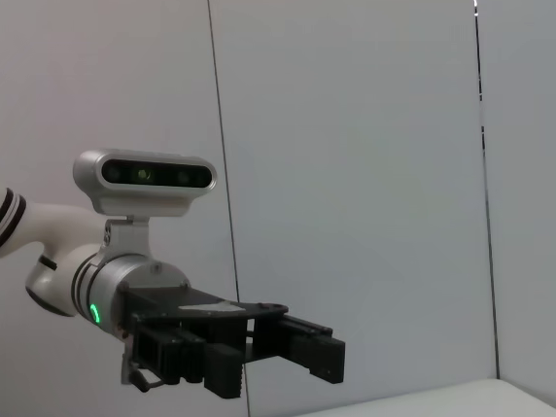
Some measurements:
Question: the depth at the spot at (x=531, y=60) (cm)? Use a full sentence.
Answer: Seen from the camera, the spot at (x=531, y=60) lies at a depth of 87.2 centimetres.

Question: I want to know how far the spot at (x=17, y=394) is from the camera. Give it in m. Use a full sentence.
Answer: The camera is separated from the spot at (x=17, y=394) by 0.875 metres.

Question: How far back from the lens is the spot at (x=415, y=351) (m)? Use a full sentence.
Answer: The spot at (x=415, y=351) is at a depth of 1.009 metres.

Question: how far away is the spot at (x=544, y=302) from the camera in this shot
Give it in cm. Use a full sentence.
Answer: From the lens, the spot at (x=544, y=302) is about 90.4 centimetres away.

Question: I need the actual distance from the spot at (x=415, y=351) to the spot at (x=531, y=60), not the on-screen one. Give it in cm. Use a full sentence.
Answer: The distance from the spot at (x=415, y=351) to the spot at (x=531, y=60) is 50.4 centimetres.

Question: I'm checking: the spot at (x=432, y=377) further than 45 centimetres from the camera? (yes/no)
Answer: Yes.

